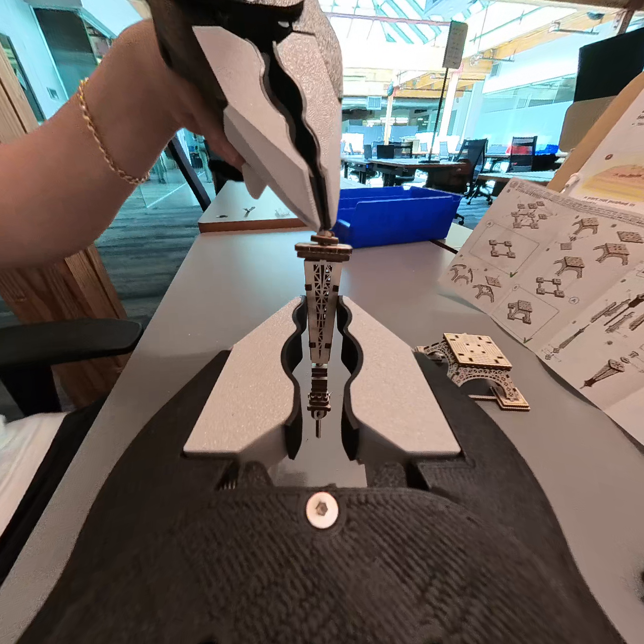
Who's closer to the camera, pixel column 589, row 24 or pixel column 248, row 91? pixel column 248, row 91
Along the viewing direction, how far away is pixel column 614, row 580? about 14.9cm
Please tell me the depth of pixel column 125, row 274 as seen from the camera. about 232.6cm
